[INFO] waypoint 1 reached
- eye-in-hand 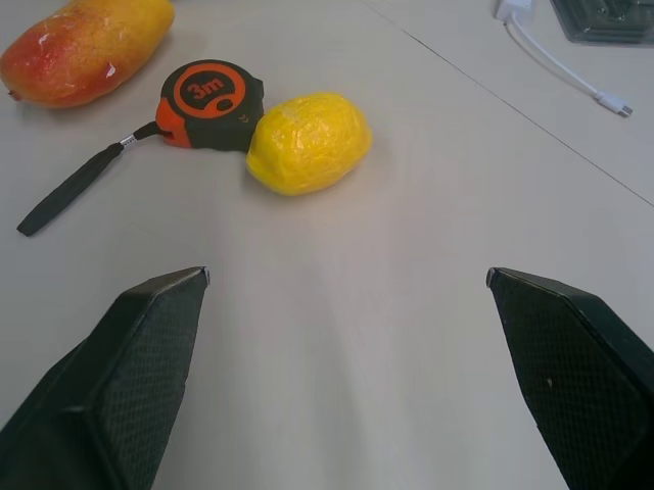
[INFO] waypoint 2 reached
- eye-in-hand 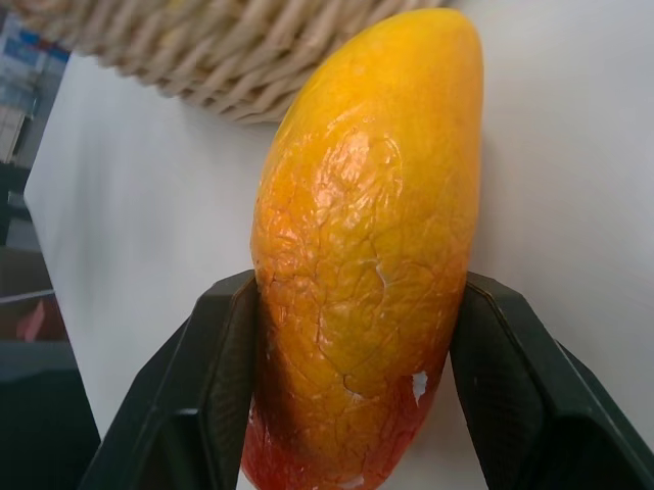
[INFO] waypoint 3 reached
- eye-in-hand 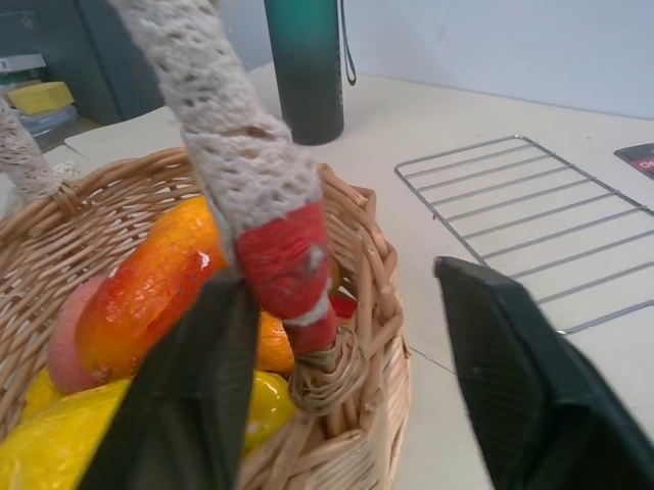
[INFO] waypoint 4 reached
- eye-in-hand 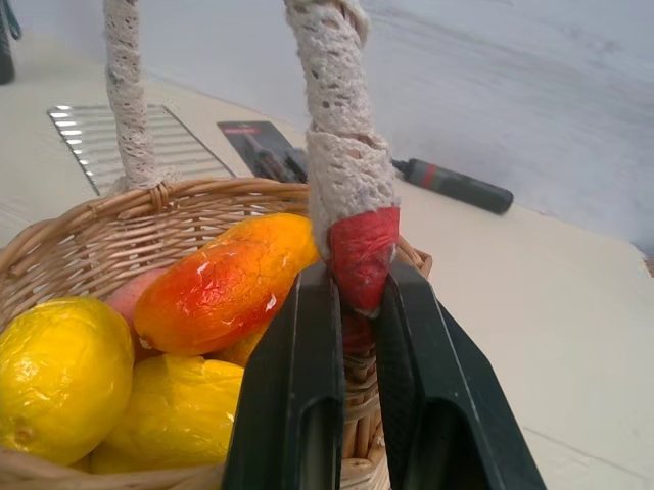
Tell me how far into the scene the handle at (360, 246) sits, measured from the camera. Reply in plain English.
From the viewpoint of this photo, the handle at (360, 246) is 8 cm away.
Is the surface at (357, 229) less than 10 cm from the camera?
yep
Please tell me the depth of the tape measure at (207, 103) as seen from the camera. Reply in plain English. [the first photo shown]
The depth of the tape measure at (207, 103) is 25 cm.
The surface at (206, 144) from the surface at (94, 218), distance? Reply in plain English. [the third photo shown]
Taking depth into account, the surface at (206, 144) and the surface at (94, 218) are 20 cm apart.
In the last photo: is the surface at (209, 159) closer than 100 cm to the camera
yep
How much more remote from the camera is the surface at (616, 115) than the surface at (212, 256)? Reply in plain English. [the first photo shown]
Behind the surface at (212, 256), at a greater camera distance, sits the surface at (616, 115), by 8 cm.
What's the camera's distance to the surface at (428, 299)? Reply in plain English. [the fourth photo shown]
The camera sees the surface at (428, 299) at a depth of 7 cm.
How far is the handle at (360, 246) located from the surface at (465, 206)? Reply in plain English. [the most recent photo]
Taking depth into account, the handle at (360, 246) and the surface at (465, 206) are 57 cm apart.
